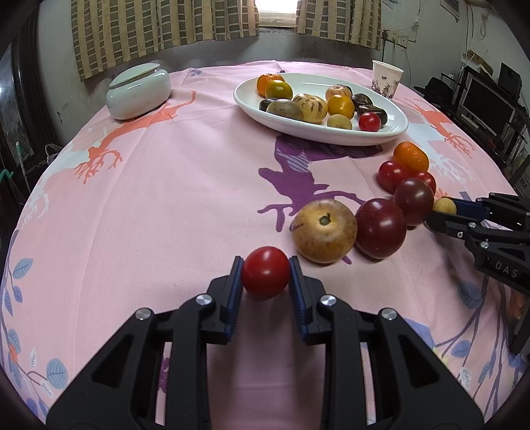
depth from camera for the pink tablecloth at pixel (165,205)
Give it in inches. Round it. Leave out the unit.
6
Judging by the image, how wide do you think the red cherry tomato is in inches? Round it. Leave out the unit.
1
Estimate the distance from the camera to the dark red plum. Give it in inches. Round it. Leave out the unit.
4
